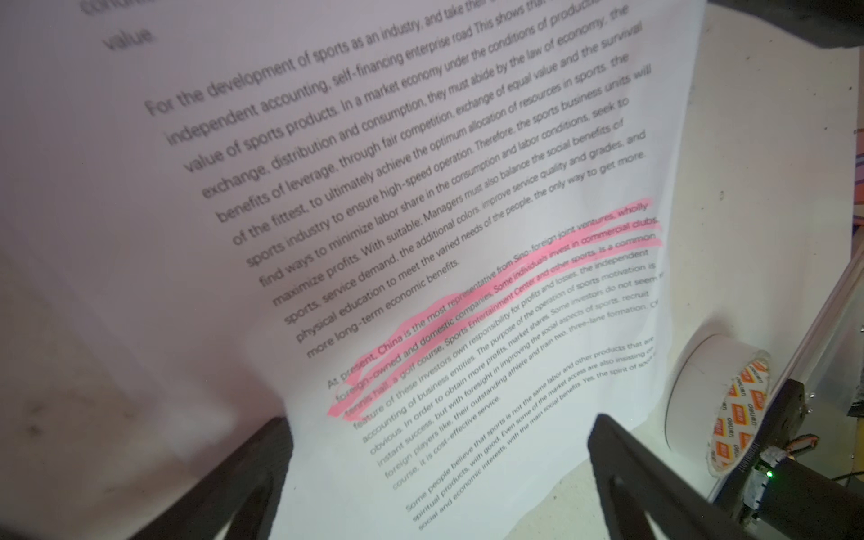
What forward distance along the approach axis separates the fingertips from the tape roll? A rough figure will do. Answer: 7 cm forward.
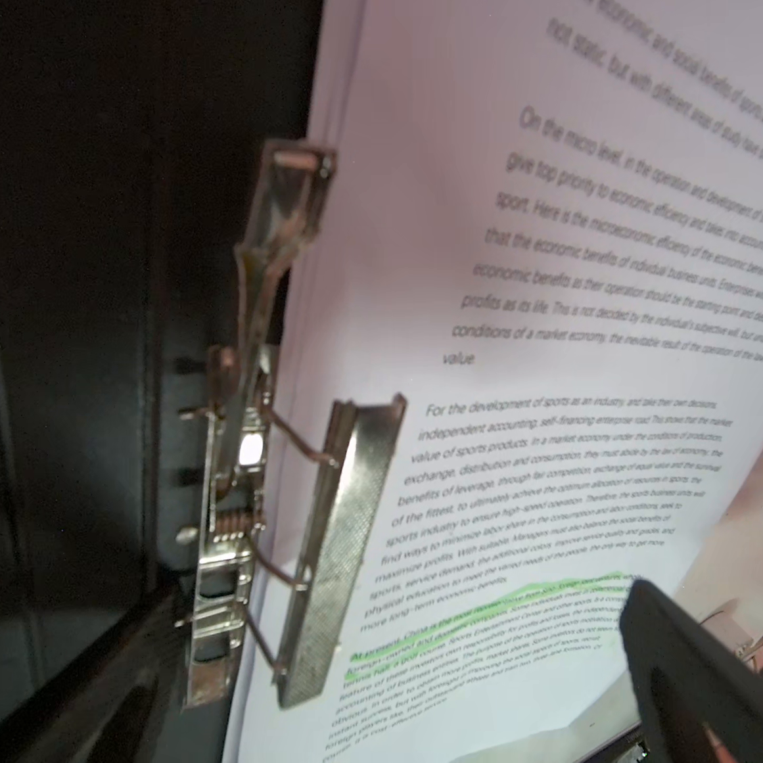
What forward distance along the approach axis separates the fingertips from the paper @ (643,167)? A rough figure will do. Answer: 4 cm forward.
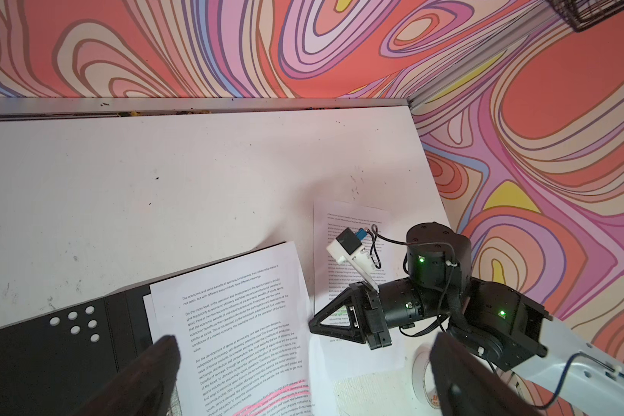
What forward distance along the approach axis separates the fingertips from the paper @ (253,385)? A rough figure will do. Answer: 16 cm forward.
